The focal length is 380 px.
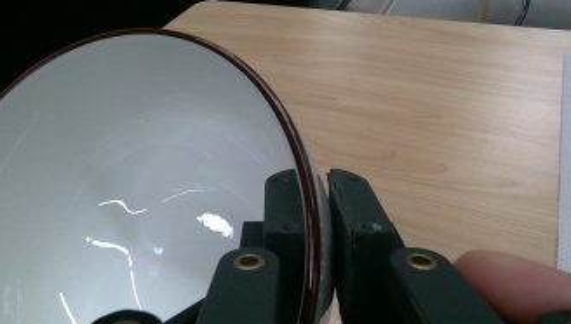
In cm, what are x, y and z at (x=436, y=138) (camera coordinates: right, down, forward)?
(12.9, -2.0, 32.5)

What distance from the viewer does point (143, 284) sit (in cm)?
17.1

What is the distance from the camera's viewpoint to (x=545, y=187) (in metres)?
0.274

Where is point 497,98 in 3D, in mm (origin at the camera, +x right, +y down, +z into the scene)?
(195, -58, 352)

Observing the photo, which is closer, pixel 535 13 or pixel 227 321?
pixel 227 321

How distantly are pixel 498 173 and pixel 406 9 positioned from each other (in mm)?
1841

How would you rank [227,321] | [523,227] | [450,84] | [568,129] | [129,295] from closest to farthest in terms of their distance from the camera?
1. [227,321]
2. [129,295]
3. [523,227]
4. [568,129]
5. [450,84]

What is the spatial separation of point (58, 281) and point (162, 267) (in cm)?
4.7

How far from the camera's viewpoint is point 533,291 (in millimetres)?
65

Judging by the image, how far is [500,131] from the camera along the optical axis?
321 mm

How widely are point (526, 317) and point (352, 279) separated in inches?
1.18

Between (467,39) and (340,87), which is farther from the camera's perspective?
(467,39)

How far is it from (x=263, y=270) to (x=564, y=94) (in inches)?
15.12

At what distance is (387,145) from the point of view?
32.7cm

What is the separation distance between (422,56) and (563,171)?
0.191 meters

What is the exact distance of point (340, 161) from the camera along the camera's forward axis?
0.321 m

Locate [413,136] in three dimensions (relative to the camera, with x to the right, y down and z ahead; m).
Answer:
(0.111, -0.022, 0.330)

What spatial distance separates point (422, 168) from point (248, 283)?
266 mm

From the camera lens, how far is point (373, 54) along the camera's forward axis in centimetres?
43.2

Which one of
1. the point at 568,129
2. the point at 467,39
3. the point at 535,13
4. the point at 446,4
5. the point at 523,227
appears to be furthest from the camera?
the point at 446,4

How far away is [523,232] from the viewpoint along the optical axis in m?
0.251

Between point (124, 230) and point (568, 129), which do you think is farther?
point (568, 129)

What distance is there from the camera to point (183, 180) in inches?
6.81
